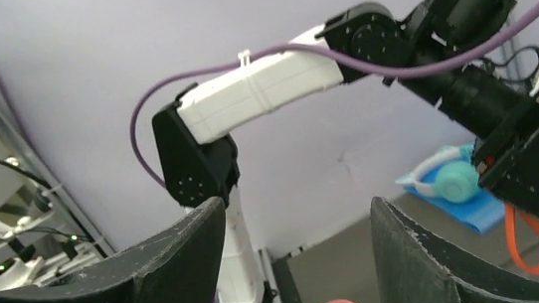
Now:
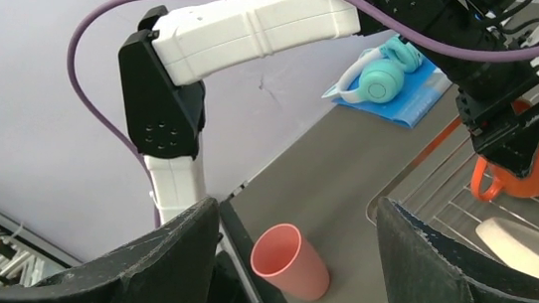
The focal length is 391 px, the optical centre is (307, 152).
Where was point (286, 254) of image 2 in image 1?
out of view
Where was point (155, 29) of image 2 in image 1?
moved
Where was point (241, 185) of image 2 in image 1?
[299, 247]
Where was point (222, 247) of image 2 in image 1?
out of view
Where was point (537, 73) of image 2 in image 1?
moved
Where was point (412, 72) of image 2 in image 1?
hidden
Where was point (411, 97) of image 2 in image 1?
[485, 204]
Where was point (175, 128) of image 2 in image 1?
moved
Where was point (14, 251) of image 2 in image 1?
[76, 253]
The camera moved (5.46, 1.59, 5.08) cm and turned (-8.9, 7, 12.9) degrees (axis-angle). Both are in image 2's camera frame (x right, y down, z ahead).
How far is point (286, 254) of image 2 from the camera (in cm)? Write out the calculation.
In image 1: out of view, so can't triangulate
Depth ≈ 56.1 cm
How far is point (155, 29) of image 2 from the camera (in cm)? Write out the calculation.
In image 1: it moved, so can't triangulate
Depth ≈ 34.1 cm
